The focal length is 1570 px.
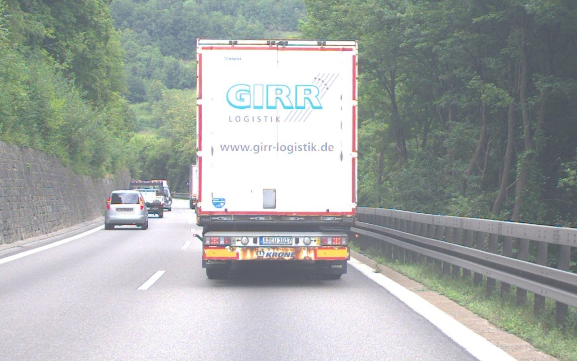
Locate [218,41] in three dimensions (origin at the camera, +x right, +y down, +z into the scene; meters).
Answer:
(-1.08, -2.12, 24.26)

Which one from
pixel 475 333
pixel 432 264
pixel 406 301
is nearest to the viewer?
pixel 475 333

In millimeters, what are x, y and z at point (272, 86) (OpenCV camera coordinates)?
(-240, -1436, 24234)

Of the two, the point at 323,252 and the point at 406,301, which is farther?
the point at 323,252

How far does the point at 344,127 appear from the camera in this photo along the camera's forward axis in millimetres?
24236

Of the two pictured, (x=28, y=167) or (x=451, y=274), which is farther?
(x=28, y=167)

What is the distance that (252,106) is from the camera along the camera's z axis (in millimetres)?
24246

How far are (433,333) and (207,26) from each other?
826 cm

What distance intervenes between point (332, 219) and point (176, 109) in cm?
295

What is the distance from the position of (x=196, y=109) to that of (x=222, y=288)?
3.53m

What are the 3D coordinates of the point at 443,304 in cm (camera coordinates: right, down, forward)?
(218, 173, 2197)

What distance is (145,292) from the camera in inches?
984

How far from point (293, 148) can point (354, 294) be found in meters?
2.46

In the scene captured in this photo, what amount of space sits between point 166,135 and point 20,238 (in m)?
21.0

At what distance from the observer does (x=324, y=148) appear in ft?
79.5

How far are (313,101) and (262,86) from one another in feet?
2.70

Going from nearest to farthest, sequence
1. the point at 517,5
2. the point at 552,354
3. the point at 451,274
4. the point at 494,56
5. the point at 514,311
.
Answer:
the point at 552,354, the point at 514,311, the point at 451,274, the point at 517,5, the point at 494,56

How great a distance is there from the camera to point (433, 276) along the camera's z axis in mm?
28354

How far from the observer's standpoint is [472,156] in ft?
182

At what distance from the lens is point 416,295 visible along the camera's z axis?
24.5 meters

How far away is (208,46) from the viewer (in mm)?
24107

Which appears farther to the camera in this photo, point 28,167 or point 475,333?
point 28,167

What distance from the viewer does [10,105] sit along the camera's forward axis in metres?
49.1
